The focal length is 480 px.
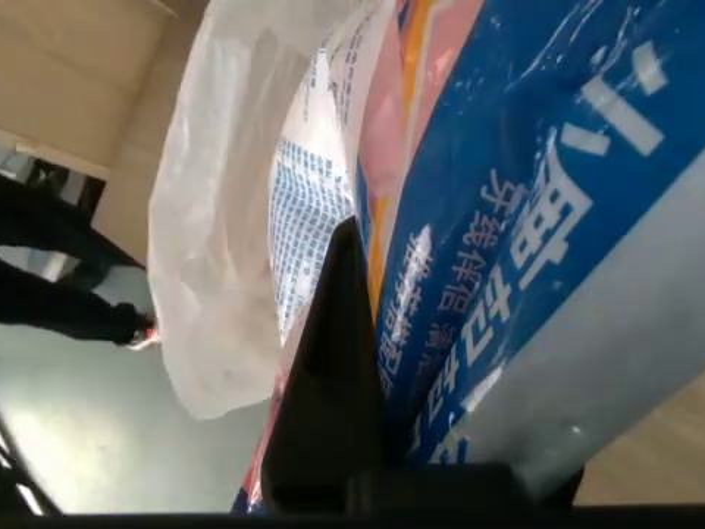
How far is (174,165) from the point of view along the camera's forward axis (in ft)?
1.083

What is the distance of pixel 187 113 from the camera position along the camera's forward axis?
31.5 centimetres

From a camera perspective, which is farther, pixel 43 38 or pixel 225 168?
pixel 43 38

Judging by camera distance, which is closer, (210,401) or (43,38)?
(210,401)

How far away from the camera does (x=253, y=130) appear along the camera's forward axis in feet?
1.148

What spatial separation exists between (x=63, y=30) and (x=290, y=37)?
17.26 inches

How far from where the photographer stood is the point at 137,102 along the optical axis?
2.289 feet

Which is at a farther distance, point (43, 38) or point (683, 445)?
point (43, 38)

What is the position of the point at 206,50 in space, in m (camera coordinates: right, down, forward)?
(-0.092, -0.136, 0.300)

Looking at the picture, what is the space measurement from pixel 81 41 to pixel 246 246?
421mm

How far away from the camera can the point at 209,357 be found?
1.284 feet

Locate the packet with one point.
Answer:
(566,191)

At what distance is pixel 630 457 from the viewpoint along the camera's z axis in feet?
0.979

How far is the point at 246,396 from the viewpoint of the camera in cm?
35.0

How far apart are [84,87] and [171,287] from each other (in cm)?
43.1

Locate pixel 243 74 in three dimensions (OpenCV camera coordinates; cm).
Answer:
(-7.2, -12.6, 31.5)

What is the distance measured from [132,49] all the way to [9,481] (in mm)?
552

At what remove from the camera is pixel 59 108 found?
2.083 feet
